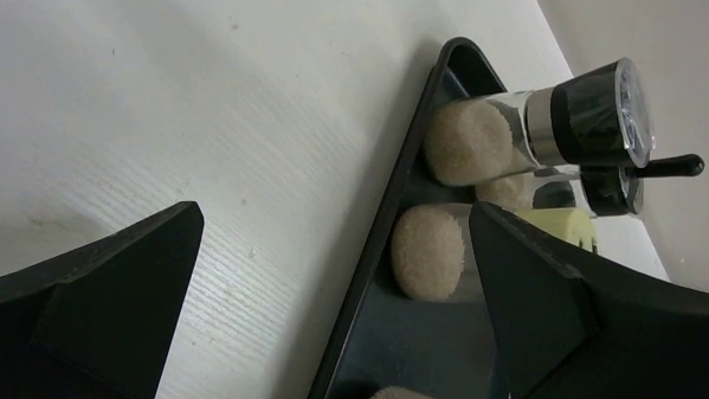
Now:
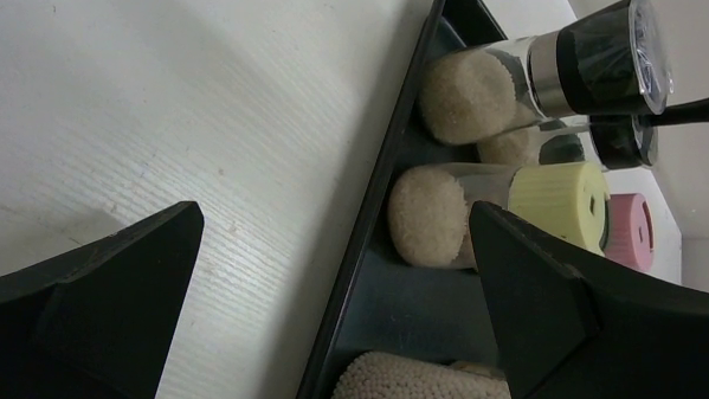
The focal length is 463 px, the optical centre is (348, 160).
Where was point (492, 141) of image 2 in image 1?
[490, 184]
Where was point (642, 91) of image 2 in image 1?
[626, 147]
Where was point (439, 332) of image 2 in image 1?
[435, 365]
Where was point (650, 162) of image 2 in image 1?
[636, 211]
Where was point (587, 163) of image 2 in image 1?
[577, 209]
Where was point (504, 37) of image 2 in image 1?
[504, 89]
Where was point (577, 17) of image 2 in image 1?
[571, 70]
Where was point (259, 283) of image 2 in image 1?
[272, 307]
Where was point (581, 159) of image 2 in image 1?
[572, 205]
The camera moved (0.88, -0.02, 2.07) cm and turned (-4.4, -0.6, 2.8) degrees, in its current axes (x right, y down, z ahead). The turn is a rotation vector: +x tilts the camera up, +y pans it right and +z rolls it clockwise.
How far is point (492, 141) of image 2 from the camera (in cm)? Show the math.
Match in image 1: (490, 184)
Lens distortion: small
Without the rotation = (490, 184) rotated by (4.4, 0.6, -2.8) degrees = (495, 141)
Shift in x = 495 − 492 = 3 px, too small to triangulate
Depth by eye ≈ 33.7 cm
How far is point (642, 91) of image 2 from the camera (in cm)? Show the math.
Match in image 1: (626, 147)
Lens distortion: small
Without the rotation = (626, 147) rotated by (4.4, 0.6, -2.8) degrees = (633, 97)
Shift in x = 633 − 642 = -9 px, too small to triangulate
Depth by eye ≈ 21.7 cm
